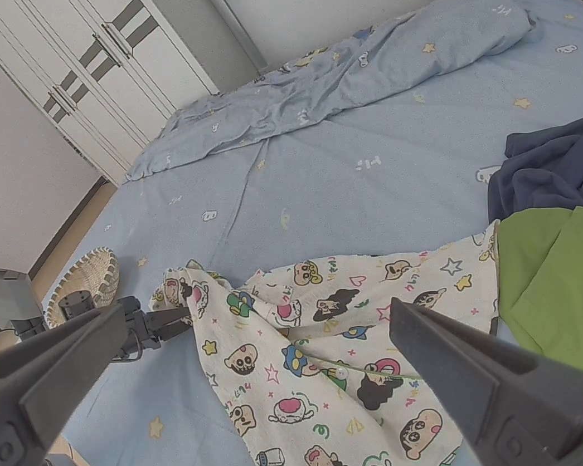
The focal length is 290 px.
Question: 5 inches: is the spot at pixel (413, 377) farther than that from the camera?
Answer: Yep

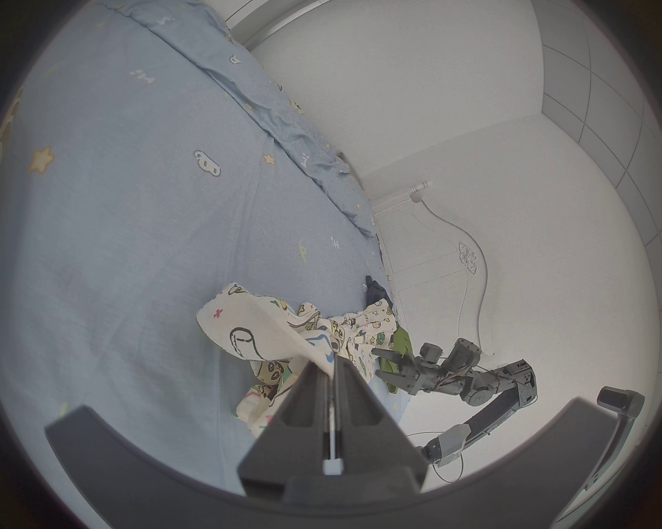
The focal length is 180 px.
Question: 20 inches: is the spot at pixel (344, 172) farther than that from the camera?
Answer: Yep

